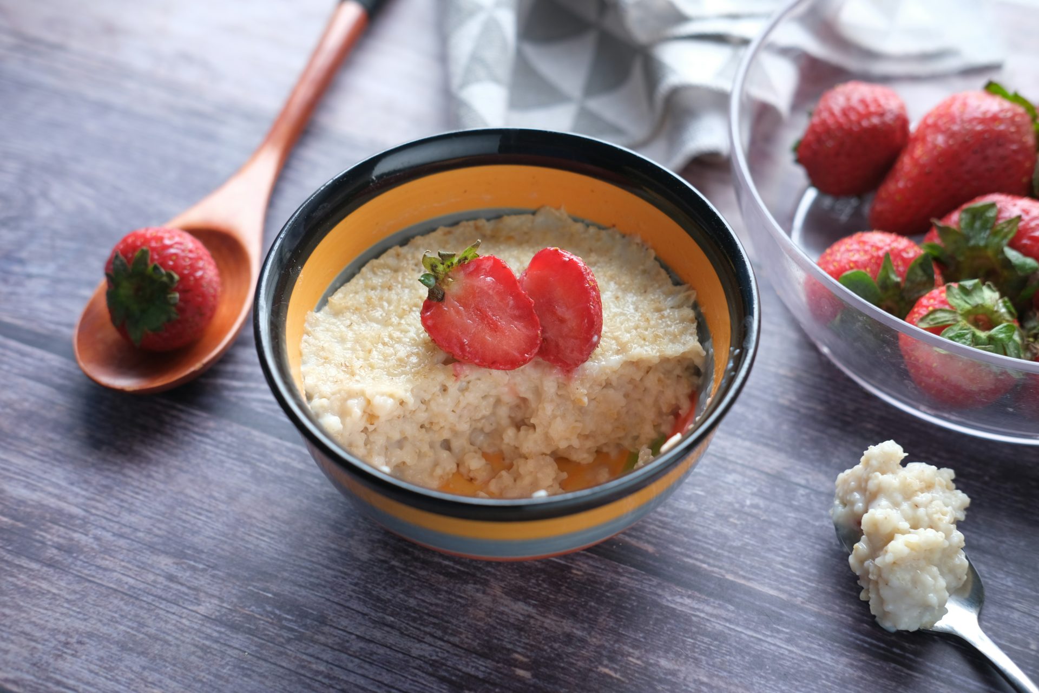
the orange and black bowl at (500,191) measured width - 137mm
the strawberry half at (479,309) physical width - 28mm
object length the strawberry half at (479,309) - 40mm
